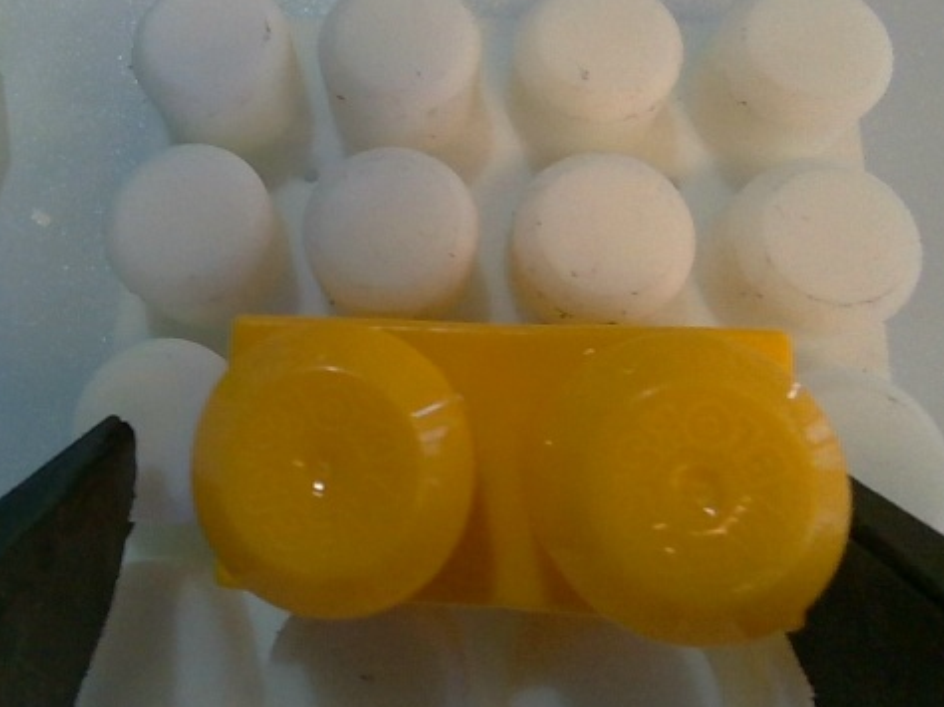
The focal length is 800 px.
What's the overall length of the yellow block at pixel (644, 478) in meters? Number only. 0.058
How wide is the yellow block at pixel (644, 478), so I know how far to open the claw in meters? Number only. 0.029
